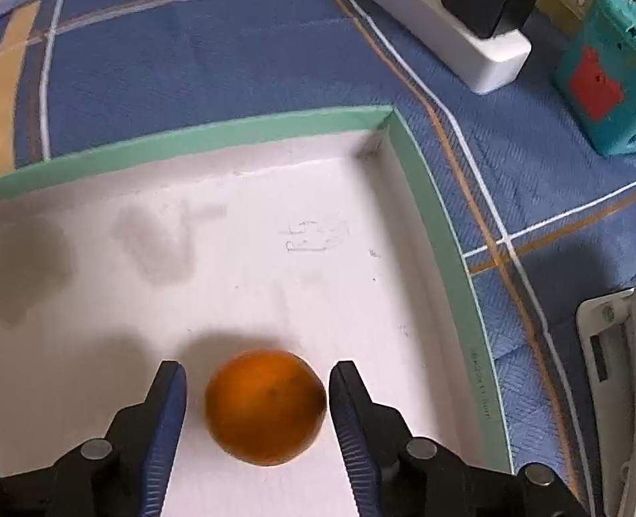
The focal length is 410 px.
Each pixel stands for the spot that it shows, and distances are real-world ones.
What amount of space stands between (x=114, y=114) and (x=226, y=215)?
84mm

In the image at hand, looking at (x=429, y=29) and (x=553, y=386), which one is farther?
(x=429, y=29)

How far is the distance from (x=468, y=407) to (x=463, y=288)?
0.044 meters

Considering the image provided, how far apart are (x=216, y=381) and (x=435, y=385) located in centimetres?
8.5

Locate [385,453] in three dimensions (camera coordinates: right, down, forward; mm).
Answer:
(16, 41, 81)

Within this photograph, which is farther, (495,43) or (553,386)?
(495,43)

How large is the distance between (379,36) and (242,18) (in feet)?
0.277

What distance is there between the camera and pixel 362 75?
206 millimetres

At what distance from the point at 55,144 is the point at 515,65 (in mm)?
263

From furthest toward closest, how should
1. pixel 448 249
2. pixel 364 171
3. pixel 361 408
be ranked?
pixel 364 171, pixel 448 249, pixel 361 408

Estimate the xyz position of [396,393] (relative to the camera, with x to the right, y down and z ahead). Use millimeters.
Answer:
(31, 51, 149)

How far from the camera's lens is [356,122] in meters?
0.167

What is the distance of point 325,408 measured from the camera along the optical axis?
0.122m

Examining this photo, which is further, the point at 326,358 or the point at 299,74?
the point at 299,74

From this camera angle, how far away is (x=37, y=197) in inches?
5.91

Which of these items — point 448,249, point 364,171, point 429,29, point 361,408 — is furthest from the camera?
point 429,29

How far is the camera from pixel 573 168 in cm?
20.2

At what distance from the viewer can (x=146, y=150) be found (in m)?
0.151

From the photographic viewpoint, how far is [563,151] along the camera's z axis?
0.206 metres

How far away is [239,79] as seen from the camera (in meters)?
0.194

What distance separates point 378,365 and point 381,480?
0.079m

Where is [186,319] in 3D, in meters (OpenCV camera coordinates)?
(-0.050, 0.023, 0.150)

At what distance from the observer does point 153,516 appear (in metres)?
0.065
